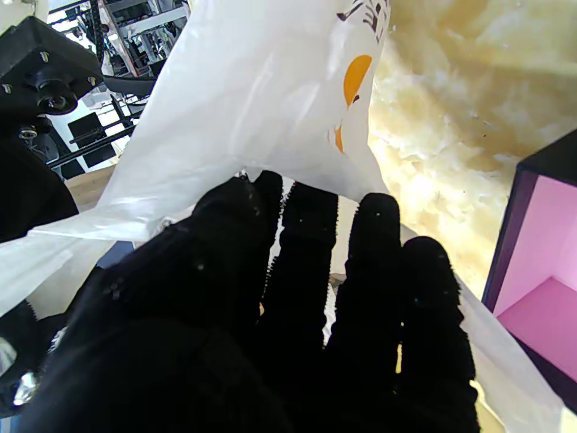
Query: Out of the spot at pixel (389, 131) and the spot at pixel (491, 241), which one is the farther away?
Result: The spot at pixel (389, 131).
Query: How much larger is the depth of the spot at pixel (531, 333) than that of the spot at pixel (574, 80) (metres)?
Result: About 0.030m.
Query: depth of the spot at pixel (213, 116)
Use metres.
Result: About 0.114m.
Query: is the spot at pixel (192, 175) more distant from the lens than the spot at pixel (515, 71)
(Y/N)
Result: N.
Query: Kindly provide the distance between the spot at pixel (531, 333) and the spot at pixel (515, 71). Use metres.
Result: About 0.158m.
